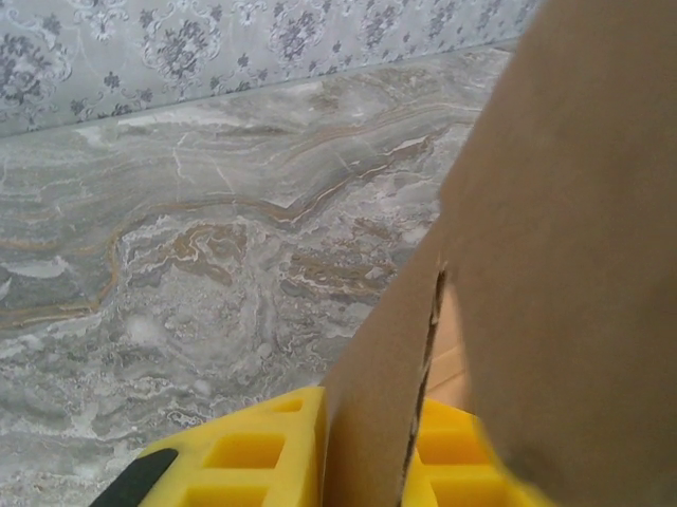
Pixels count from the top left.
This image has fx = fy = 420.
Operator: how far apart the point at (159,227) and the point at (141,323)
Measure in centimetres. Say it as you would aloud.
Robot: Seven centimetres
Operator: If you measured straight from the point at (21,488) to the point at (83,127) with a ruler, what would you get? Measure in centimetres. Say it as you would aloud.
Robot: Twenty-three centimetres
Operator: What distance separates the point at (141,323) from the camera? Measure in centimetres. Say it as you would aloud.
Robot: Twenty-four centimetres
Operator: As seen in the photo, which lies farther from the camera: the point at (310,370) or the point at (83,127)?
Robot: The point at (83,127)
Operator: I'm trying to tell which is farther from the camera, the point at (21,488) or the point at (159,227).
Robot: The point at (159,227)
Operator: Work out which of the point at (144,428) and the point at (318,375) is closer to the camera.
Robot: The point at (144,428)
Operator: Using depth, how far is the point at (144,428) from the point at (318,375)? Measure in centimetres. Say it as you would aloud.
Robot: Ten centimetres
